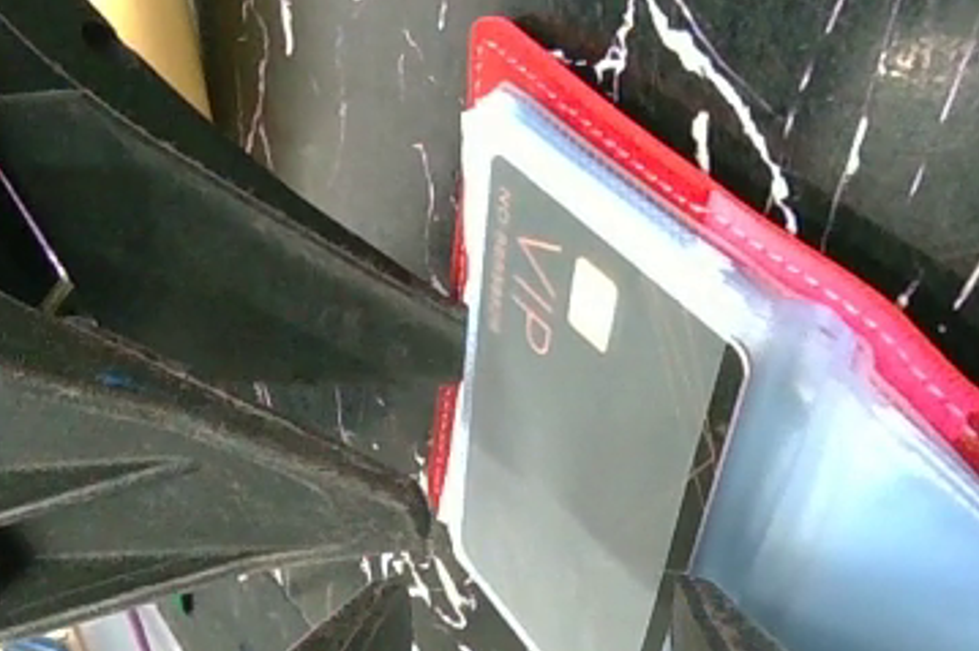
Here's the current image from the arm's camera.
The dark VIP card has a depth from the camera of 15 cm.
The lateral move that lines the hand up with the dark VIP card is 1 cm to the right.
